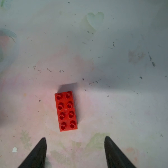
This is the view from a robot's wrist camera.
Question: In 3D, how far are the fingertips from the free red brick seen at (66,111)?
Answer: 7.4 centimetres

